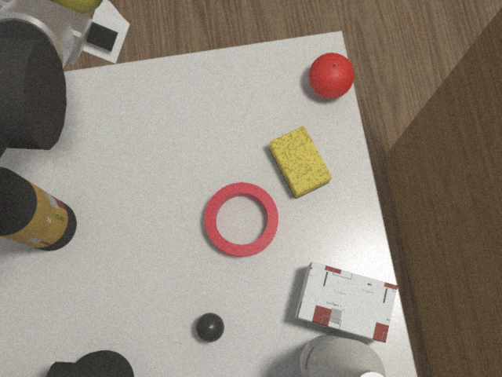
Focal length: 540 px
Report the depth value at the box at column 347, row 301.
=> About 714 millimeters.
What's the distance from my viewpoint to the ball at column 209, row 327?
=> About 728 millimeters.
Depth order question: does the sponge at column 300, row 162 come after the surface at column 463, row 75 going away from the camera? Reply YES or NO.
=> NO.
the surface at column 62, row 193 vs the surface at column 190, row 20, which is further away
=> The surface at column 190, row 20.
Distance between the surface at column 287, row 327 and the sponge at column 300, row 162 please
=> About 236 millimeters.
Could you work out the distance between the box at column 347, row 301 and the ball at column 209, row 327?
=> About 186 millimeters.
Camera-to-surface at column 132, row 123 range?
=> About 840 millimeters.
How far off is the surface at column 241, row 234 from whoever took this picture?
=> About 798 millimeters.
